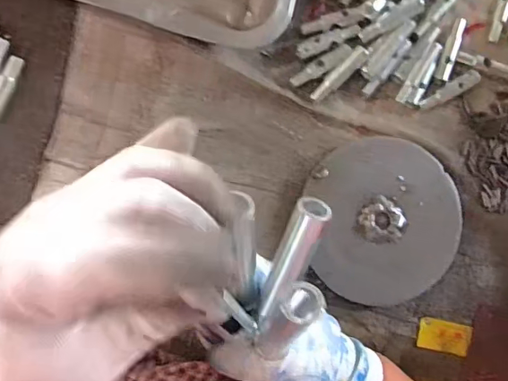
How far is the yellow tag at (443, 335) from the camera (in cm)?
40.9
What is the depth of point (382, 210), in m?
0.382
